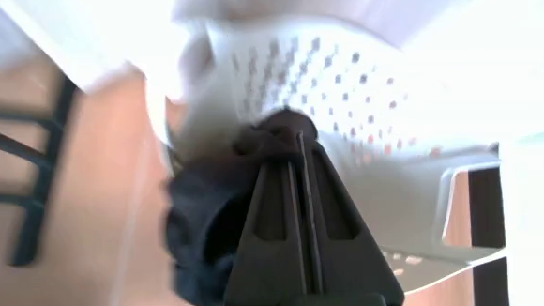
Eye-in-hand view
The spot at (x=85, y=63) lies at roughly 23.8 inches from the camera.
The spot at (x=4, y=94) appears at a camera distance of 25.8 inches.
From the lens, the spot at (x=380, y=58) is about 19.6 inches away.
Comparing how far the spot at (x=504, y=233) and the spot at (x=493, y=103) are from the camera, the nearer is the spot at (x=493, y=103).
